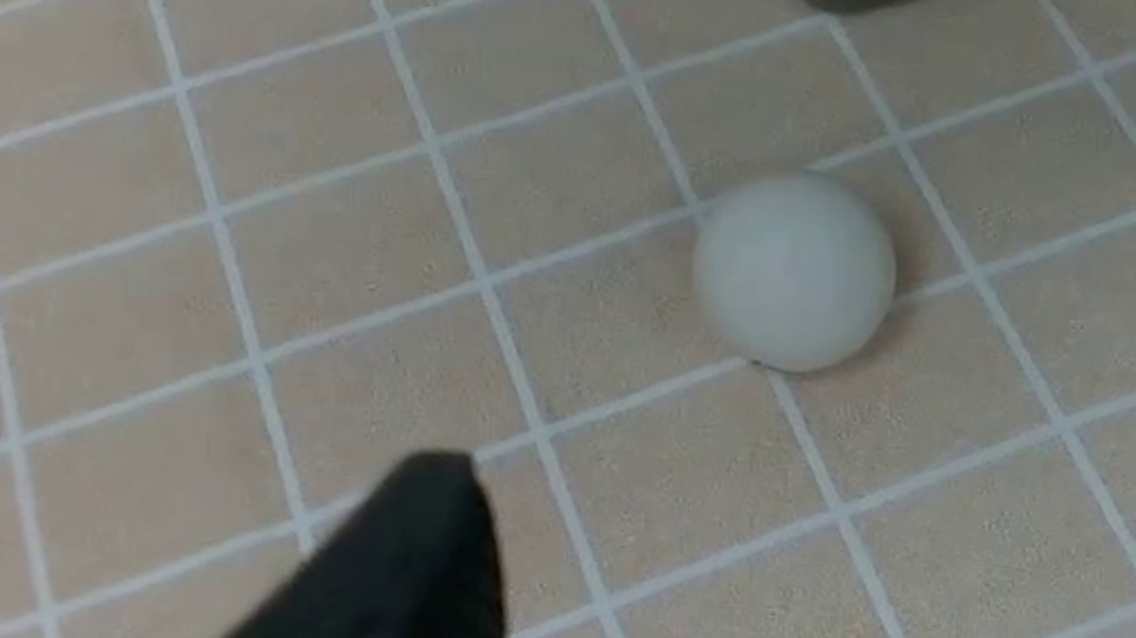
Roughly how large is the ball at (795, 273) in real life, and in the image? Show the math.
True size ≈ 3.9 cm
Edge pixels: (695, 273), (895, 273)
Size in pixels = 895 - 695 = 200 px
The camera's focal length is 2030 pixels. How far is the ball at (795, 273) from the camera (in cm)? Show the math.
Distance from the camera = focal length × true size / size in pixels = 2030 × 3.9 / 200 = 39.6 cm
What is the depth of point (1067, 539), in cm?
38.5
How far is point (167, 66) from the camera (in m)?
0.467
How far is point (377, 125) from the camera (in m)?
0.454
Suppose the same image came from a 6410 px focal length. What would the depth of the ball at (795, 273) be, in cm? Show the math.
Distance from the camera = focal length × true size / size in pixels = 6410 × 3.9 / 200 = 125.0 cm
